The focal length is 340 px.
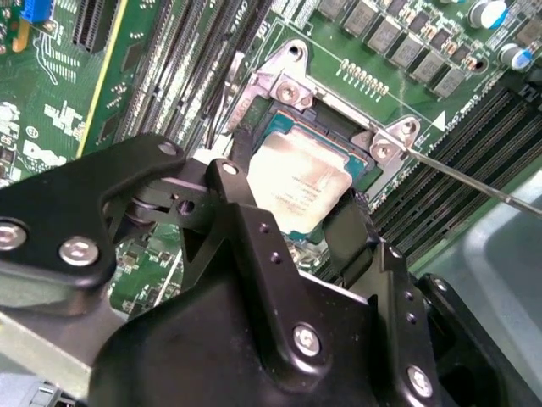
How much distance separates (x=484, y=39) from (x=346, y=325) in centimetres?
11.3

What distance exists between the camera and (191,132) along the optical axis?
5.60 inches

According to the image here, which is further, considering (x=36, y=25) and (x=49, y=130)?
(x=49, y=130)

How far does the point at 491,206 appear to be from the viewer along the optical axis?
0.520 ft

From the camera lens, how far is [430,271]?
0.178 meters

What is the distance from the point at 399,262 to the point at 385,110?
6.2 centimetres

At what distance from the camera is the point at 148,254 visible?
187 mm

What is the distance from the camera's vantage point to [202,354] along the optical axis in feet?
0.189

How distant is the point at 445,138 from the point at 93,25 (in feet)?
0.464

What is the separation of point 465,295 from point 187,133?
14.5 cm

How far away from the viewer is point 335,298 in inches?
3.48

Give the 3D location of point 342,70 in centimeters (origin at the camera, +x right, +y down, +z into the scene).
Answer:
(2.8, -5.0, 12.8)

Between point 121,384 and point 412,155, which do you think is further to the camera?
point 412,155

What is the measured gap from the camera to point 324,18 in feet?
0.387

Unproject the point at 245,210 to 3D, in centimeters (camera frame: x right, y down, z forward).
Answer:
(-0.6, 0.2, 8.7)

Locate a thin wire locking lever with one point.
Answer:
[475,181]

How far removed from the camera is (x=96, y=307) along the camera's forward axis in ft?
0.204

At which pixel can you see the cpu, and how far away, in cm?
(301, 181), 14.3 cm

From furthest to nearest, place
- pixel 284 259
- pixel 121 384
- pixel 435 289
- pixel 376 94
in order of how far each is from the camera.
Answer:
pixel 376 94 > pixel 435 289 > pixel 284 259 > pixel 121 384
